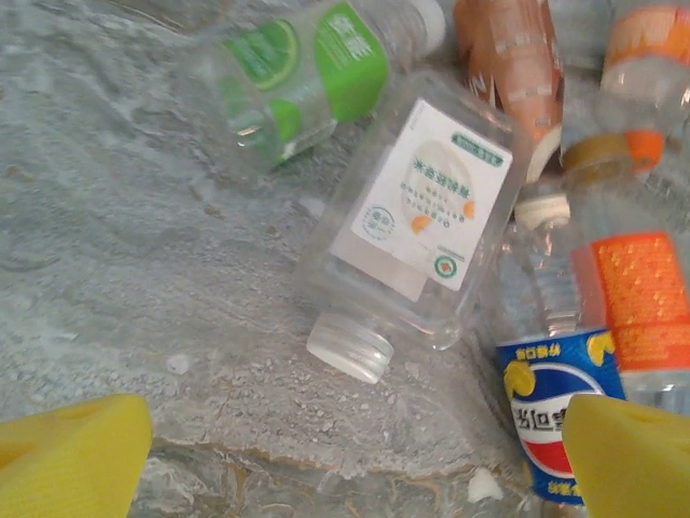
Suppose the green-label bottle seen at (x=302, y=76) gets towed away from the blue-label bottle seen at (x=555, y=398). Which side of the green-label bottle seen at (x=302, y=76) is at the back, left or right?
right
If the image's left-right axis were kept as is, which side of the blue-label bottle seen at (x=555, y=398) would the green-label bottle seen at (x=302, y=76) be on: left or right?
left
